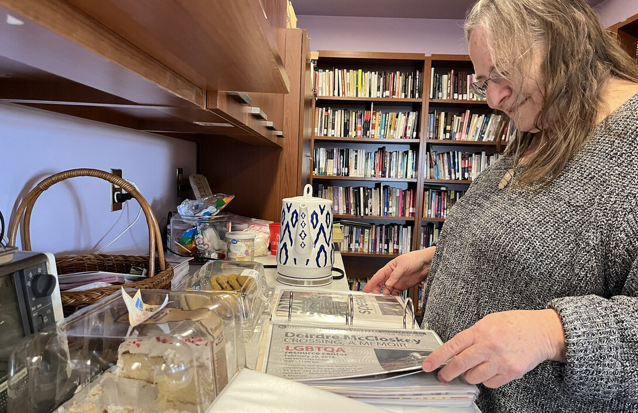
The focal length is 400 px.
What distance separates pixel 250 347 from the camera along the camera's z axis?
0.71 meters

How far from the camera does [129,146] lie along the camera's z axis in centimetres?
124

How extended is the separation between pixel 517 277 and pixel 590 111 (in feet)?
1.05

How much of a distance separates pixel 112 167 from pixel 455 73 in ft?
8.27

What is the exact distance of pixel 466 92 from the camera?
2883mm

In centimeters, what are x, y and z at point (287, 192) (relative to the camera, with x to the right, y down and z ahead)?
(-15, -7, 187)

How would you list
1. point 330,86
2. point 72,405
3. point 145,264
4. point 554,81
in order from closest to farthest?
point 72,405 < point 554,81 < point 145,264 < point 330,86

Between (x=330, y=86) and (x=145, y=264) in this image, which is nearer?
(x=145, y=264)

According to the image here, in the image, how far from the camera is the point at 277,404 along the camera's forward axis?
0.42m

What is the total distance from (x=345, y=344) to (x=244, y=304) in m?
0.22

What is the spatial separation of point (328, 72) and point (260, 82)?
2305 millimetres

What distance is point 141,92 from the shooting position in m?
0.61

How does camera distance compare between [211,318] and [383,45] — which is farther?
[383,45]

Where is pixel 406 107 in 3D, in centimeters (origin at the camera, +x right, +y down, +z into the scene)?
(68, -77, 313)

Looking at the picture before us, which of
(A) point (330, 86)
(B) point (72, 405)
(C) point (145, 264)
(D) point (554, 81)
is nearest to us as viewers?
(B) point (72, 405)

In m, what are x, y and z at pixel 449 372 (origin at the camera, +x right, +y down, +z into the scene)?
(0.17, 0.22, 0.54)

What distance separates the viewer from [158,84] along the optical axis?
0.56 m

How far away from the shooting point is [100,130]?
106cm

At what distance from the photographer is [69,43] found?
14.0 inches

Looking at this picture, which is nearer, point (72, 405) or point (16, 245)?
point (72, 405)

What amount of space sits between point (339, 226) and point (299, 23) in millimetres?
2100

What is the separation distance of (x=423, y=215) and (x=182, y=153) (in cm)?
191

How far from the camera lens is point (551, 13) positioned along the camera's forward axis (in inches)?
28.6
